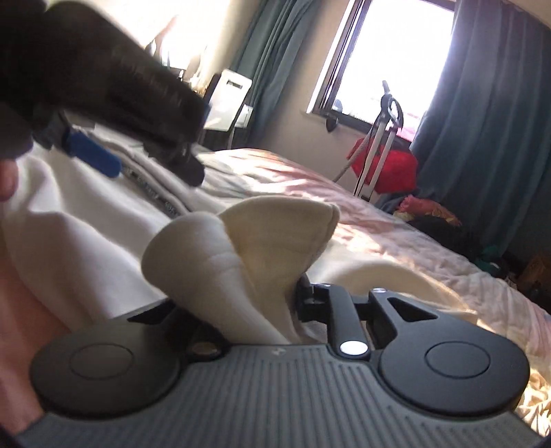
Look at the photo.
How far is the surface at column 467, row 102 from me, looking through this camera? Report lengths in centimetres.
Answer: 117.1 centimeters
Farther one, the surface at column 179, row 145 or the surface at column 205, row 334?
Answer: The surface at column 179, row 145
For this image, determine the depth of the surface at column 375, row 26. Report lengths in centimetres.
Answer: 148.7 centimeters
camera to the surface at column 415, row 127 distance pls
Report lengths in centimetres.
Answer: 147.8 centimeters
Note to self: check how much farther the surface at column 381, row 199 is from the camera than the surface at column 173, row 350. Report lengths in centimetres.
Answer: 140.6 centimeters
